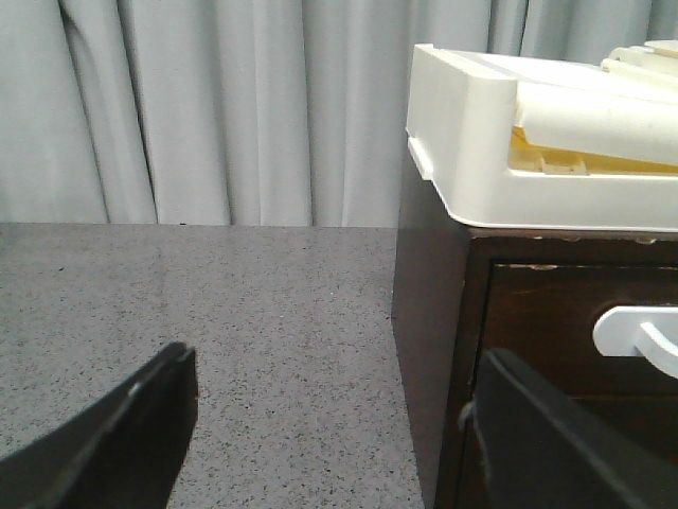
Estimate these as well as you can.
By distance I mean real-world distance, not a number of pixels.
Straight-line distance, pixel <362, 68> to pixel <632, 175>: 19.2 inches.
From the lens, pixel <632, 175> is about 9.8 inches away.
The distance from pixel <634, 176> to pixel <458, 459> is 7.2 inches.
